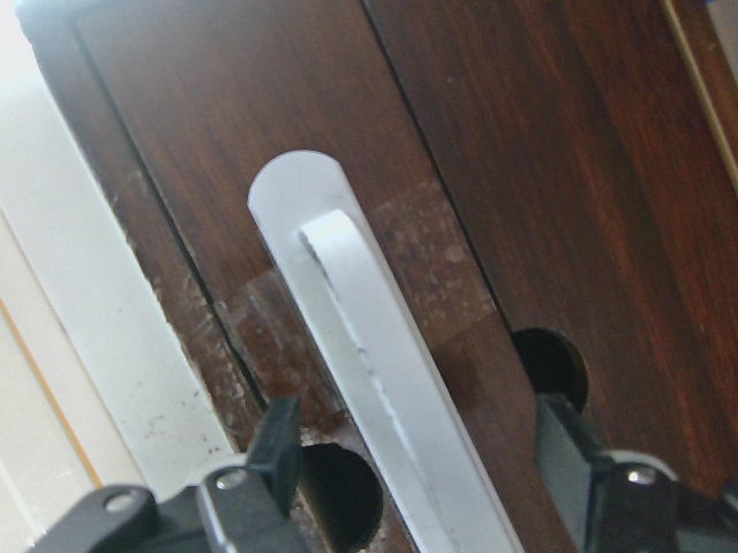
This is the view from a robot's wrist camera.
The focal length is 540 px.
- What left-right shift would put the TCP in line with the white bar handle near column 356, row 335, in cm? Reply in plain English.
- In the left-right direction, the white bar handle near column 356, row 335 is displaced from the claw by 1.6cm to the left.
